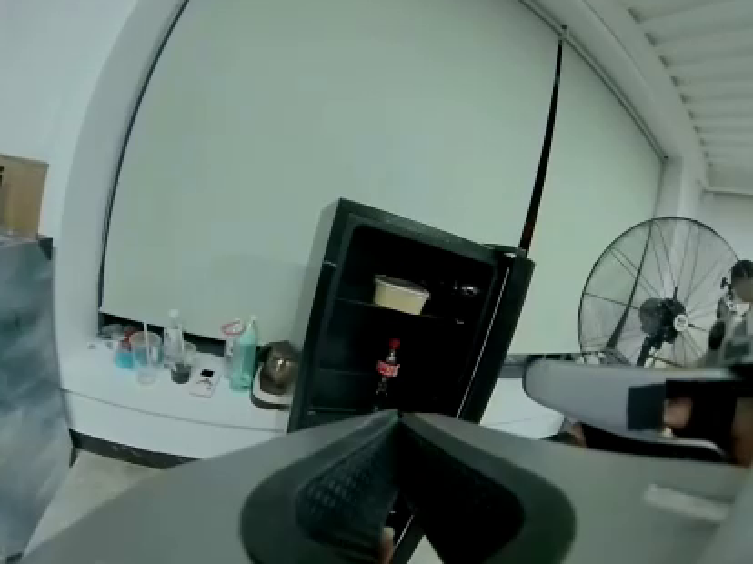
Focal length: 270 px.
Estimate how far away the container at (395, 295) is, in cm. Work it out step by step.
Physical size ≈ 10.3 cm
Edges: (376, 289), (425, 301)
Size in pixels = √((425 − 376)² + (301 − 289)²) = 50 px
Depth = focal length × physical size ÷ size in pixels = 270 × 10.3 ÷ 50 = 55.6 cm
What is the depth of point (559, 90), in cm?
125.6
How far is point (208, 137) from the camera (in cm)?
78.3
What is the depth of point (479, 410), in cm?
56.8
